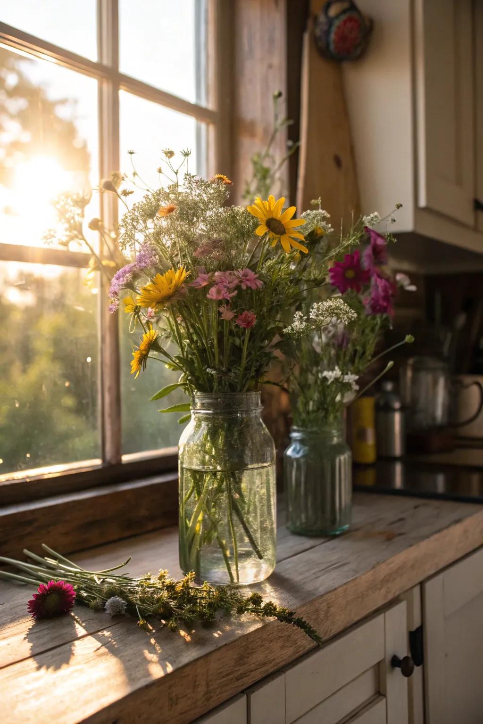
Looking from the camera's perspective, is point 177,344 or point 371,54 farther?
point 371,54

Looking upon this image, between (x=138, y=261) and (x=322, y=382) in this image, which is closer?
(x=138, y=261)

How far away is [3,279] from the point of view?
1173mm

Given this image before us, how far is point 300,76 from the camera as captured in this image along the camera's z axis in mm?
1751

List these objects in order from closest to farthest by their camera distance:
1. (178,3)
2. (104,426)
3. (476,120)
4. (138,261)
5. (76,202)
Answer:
(138,261) → (76,202) → (104,426) → (178,3) → (476,120)

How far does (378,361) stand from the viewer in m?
2.18

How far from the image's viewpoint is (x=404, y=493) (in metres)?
1.54

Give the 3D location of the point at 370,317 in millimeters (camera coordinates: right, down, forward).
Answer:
(246, -85, 1309)

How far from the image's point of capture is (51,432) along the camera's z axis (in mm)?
1256

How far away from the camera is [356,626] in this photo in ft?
3.28

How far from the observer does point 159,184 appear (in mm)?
1486

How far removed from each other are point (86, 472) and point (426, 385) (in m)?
1.26

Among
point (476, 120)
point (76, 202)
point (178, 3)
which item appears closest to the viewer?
point (76, 202)

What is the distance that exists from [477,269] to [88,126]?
5.53 feet

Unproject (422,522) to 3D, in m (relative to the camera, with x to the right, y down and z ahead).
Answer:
(0.34, 0.30, 1.29)

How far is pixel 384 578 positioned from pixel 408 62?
4.07 ft

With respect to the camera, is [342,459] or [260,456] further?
[342,459]

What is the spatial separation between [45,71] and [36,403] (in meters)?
0.61

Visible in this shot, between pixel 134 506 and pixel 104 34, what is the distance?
94 centimetres

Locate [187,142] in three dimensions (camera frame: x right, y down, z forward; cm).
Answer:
(-13, -51, 160)

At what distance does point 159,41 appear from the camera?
1530 mm

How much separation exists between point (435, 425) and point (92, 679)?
5.61 feet

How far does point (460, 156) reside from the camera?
1.89 m
